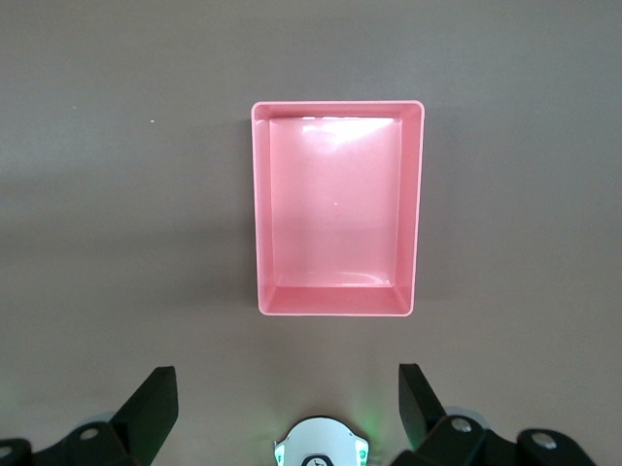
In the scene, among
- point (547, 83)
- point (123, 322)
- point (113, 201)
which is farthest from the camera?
point (123, 322)

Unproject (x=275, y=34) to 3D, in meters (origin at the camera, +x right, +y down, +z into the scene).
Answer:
(-0.060, -0.317, 0.591)

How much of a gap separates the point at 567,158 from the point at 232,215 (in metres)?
0.570

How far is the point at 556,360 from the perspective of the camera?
2.300ft

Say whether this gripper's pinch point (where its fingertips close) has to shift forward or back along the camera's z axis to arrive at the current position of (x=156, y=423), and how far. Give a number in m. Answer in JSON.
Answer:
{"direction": "back", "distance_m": 0.033}

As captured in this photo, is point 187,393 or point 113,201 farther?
point 187,393

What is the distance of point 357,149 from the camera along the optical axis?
627 mm

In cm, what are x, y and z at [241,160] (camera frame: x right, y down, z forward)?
(-12.2, -12.5, 63.8)

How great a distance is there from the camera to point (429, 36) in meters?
0.583

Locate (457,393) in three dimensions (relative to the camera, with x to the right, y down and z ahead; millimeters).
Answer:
(279, 309, 724)

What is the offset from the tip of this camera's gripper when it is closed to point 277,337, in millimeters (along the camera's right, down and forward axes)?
(-57, 135, 547)

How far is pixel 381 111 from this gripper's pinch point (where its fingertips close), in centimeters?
49.0

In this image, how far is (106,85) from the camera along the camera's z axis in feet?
2.025

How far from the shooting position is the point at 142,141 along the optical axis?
2.087 ft

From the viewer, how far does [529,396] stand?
0.720 metres

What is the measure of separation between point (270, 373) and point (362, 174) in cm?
41.8

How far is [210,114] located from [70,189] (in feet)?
0.946

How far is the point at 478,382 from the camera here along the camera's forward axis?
0.717m

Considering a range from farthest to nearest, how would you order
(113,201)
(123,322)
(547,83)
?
(123,322) → (113,201) → (547,83)

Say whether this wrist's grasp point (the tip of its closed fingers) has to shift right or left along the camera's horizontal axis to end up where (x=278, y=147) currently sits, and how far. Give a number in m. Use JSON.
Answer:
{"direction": "left", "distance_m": 0.048}

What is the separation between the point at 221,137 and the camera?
24.81 inches

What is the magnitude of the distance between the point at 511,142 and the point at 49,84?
77.3cm

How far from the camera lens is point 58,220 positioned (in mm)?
674

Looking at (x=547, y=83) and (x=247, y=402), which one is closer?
(x=547, y=83)

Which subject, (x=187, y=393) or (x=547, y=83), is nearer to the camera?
(x=547, y=83)

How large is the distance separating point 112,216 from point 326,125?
16.19 inches

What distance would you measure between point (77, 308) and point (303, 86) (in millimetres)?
588
